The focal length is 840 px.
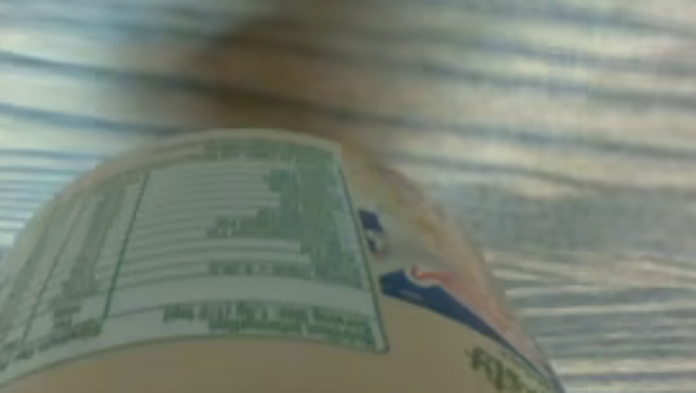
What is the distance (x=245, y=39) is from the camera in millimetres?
146

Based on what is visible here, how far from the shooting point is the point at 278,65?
0.486 ft

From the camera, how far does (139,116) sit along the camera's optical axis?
0.150m

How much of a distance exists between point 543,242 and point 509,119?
0.026m

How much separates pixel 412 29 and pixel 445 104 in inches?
0.58

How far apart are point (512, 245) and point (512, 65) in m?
0.035

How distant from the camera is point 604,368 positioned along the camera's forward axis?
0.174 meters

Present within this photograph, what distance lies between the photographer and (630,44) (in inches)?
5.95

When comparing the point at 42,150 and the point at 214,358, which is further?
the point at 42,150

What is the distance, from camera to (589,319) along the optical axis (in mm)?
170

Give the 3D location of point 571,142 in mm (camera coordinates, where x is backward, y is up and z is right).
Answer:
(-157, 10, 40)

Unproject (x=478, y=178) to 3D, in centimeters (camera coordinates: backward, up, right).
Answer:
(-15.8, 0.3, 2.4)

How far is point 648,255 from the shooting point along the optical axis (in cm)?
16.6

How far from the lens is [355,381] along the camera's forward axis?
66mm

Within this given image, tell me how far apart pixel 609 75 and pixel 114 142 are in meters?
0.090

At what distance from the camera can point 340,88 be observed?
0.150m

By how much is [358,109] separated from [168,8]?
0.125ft

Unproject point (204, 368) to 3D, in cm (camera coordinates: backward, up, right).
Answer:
(-6.4, -1.4, -1.1)
